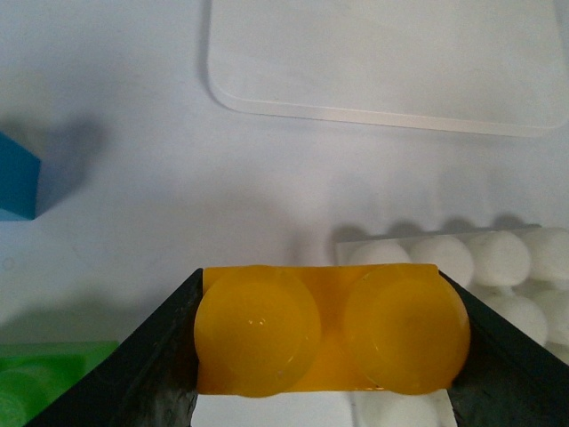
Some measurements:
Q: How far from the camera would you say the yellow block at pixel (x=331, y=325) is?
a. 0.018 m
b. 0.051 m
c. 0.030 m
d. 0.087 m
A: d
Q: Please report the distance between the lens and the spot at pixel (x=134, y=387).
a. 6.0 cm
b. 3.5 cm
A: a
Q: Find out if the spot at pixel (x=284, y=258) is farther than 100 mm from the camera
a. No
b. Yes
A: b
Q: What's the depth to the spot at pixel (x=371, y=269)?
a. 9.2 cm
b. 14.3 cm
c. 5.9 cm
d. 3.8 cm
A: a
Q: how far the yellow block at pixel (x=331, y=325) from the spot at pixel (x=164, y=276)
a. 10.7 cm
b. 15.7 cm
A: a
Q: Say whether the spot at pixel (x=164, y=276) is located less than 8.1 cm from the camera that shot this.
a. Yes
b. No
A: b
